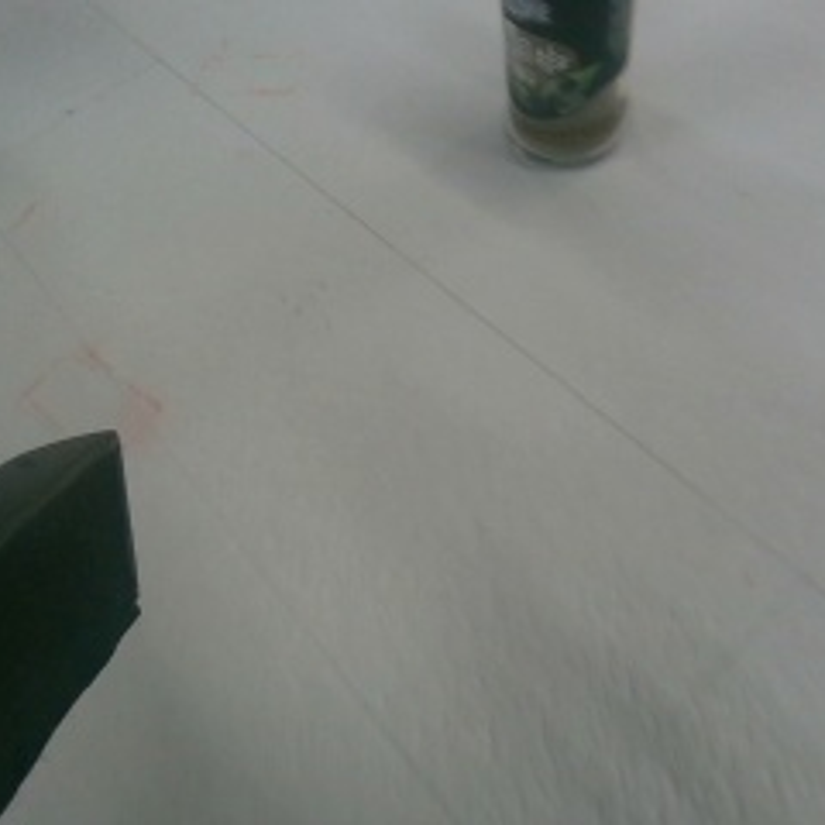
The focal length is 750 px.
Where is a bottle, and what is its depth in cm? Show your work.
Pixel: (568, 80)
Endpoints: (507, 82), (620, 82)
Apparent span = 620 - 507 = 113 px
Physical span: about 3.3 cm
Distance from the camera = focal length * physical span / apparent span = 750 * 3.3 / 113 = 21.9 cm
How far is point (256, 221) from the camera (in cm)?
25.0
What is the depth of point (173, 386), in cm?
22.1
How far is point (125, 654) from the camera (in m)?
0.18
